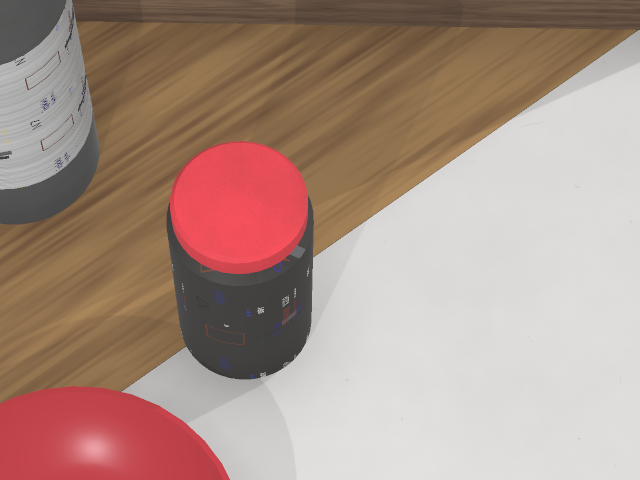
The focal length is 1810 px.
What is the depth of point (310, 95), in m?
1.006
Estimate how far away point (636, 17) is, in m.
1.017
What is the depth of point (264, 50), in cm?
101.9
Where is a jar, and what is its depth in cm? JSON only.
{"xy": [242, 258], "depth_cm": 80.7}
